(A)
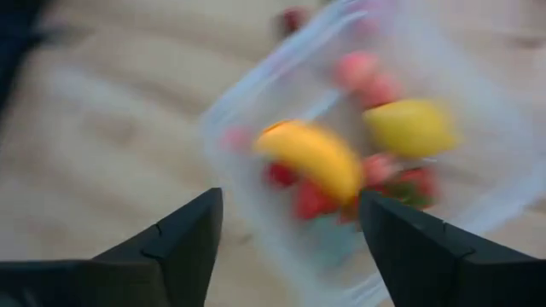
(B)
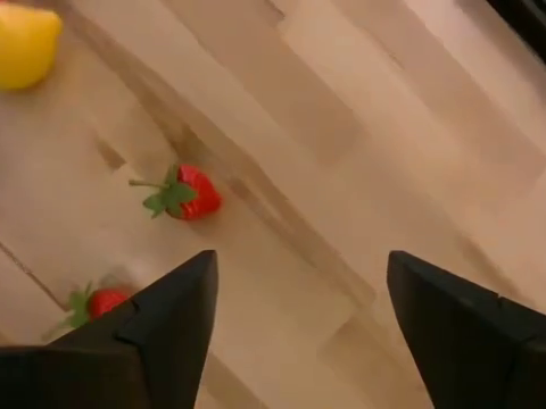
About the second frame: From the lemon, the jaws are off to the right as seen in the photo.
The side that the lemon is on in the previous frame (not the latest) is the right.
